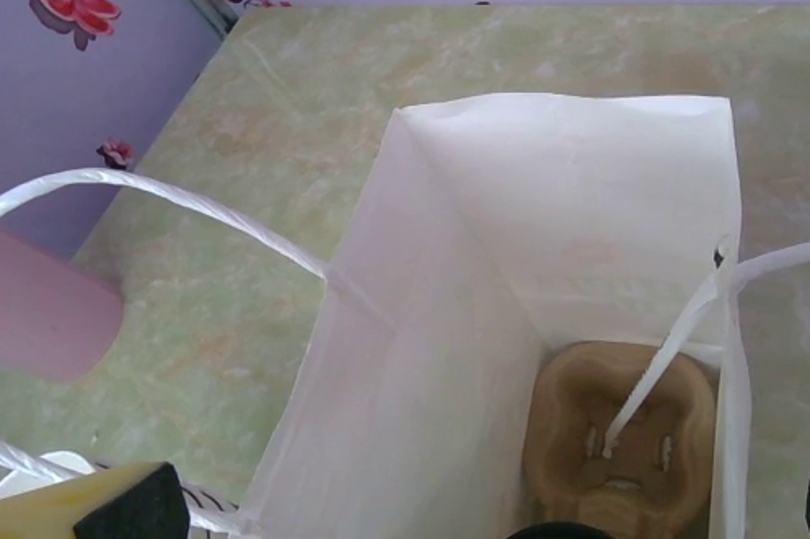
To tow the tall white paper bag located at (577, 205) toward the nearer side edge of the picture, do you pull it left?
No.
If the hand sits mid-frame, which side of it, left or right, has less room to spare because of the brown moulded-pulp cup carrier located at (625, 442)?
Right.
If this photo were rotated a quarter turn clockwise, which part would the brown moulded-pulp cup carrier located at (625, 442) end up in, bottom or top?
Bottom.
